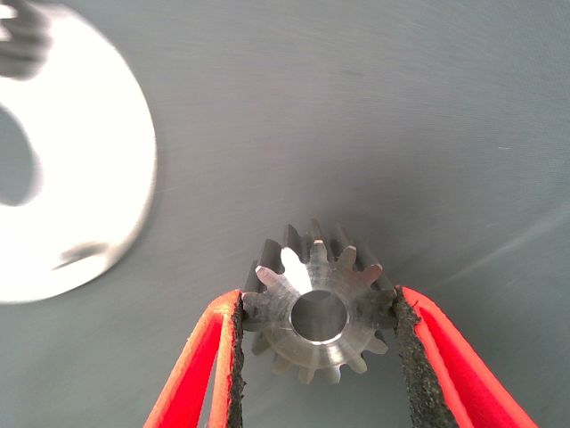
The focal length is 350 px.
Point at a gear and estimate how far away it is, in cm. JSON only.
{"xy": [321, 311], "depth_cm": 9.4}
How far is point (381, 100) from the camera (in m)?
0.14
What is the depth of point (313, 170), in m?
0.15
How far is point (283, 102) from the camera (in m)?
0.14
